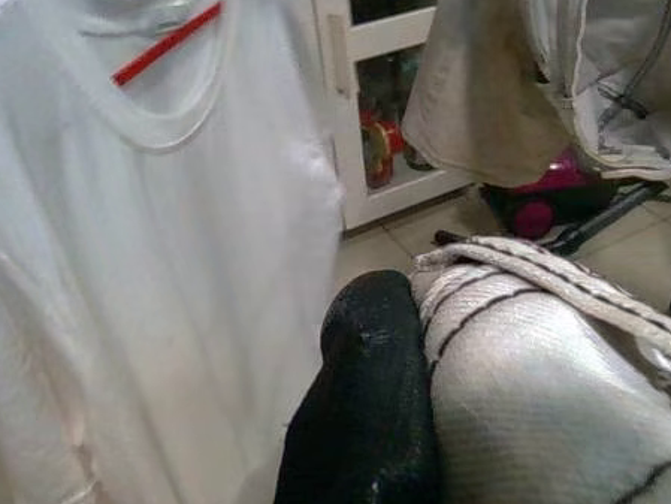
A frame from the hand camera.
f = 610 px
Q1. How far does the camera sit from pixel [120, 205]? Give it in cm.
A1. 40.3 cm

Q2. What's the camera depth reading for pixel [598, 71]? Give it in cm.
A2. 59.7 cm

Q3. Measure pixel [148, 240] to pixel [316, 142], straight line. Give it in cm.
A3. 19.2 cm

Q4. What's the camera's distance to pixel [139, 35]? Give it in cm.
A4. 39.2 cm

Q5. What distance is pixel [138, 141] from the camera at? Give it in cm.
A5. 40.5 cm

